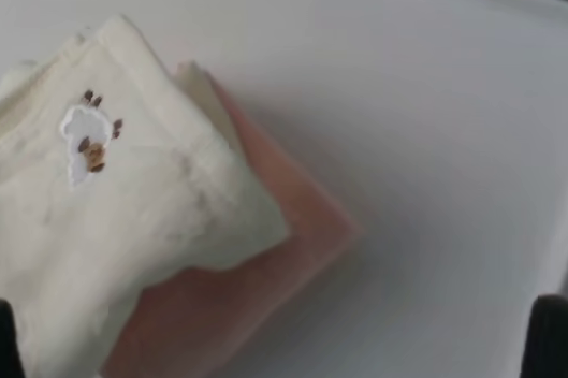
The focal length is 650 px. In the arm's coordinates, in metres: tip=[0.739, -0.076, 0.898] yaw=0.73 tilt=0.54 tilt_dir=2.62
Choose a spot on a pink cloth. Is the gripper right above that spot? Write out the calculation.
Pink cloth: pixel (192, 321)
Where the gripper would land: (327, 265)
Error right in the picture ~ -0.058 m
Error up in the picture ~ -0.022 m
Picture right, in the arm's axes = (cos(yaw), sin(yaw)) = (cos(0.73), sin(0.73)) = (0.745, 0.667)
Picture up, in the arm's axes = (-sin(yaw), cos(yaw)) = (-0.667, 0.745)
Move = error right * picture right + error up * picture up = -0.058 * (0.745, 0.667) + (-0.022) * (-0.667, 0.745) = (-0.029, -0.055) m
Goal = tip + move = (0.739, -0.076) + (-0.029, -0.055) = (0.710, -0.131) m
Distance to move = sqrt((-0.029)**2 + (-0.055)**2) = 0.062 m
Lined up (within 0.02 m)? 0.062 >= 0.02, so no
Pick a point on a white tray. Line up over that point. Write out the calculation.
White tray: pixel (423, 84)
Where the gripper would land: (327, 265)
Error right in the picture ~ 0.046 m
Error up in the picture ~ 0.083 m
Picture right, in the arm's axes = (cos(yaw), sin(yaw)) = (cos(0.73), sin(0.73)) = (0.745, 0.667)
Picture up, in the arm's axes = (-sin(yaw), cos(yaw)) = (-0.667, 0.745)
Move = error right * picture right + error up * picture up = 0.046 * (0.745, 0.667) + 0.083 * (-0.667, 0.745) = (-0.021, 0.093) m
Goal = tip + move = (0.739, -0.076) + (-0.021, 0.093) = (0.718, 0.017) m
Distance to move = sqrt((-0.021)**2 + 0.093**2) = 0.095 m
Lined up before moving (within 0.02 m)? 0.095 >= 0.02, so no
